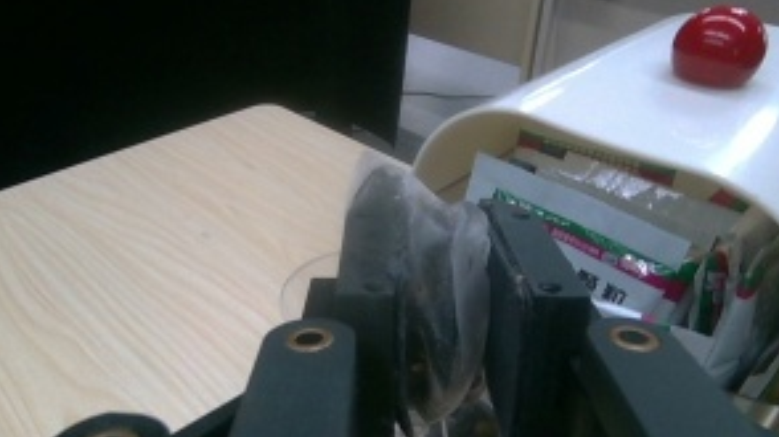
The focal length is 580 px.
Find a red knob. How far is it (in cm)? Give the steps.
Pixel: (719, 43)
Edge pixels: (711, 85), (728, 7)
Size in the image = √((728 − 711)² + (85 − 7)²) = 80 px
Physical size ≈ 2.4 cm
Distance from the camera = focal length × physical size ÷ size in the image = 580 × 2.4 ÷ 80 = 17.4 cm
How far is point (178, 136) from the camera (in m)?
0.605
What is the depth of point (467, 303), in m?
0.091
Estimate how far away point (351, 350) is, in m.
0.070
